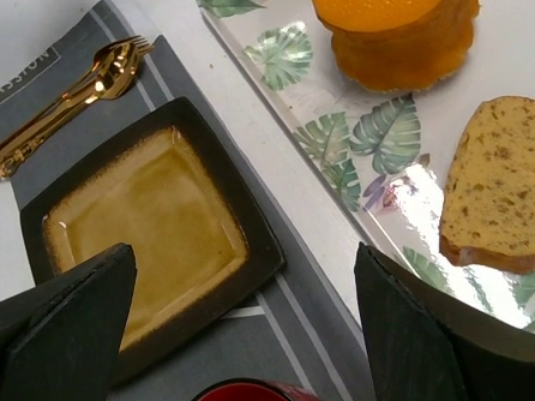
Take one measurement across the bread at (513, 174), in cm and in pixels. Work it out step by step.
Actual span ≈ 12.0 cm
Edges: (513, 96), (513, 273)
Span in pixels = 273 - 96 = 177 px
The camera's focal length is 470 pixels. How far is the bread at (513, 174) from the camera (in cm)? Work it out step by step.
Distance = focal length × actual span / span in pixels = 470 × 12.0 / 177 = 31.9 cm
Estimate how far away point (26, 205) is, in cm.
44.0
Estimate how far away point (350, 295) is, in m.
0.34
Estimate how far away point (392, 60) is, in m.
0.33
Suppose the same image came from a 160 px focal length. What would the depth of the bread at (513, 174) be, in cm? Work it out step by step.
Distance = focal length × actual span / span in pixels = 160 × 12.0 / 177 = 10.8 cm
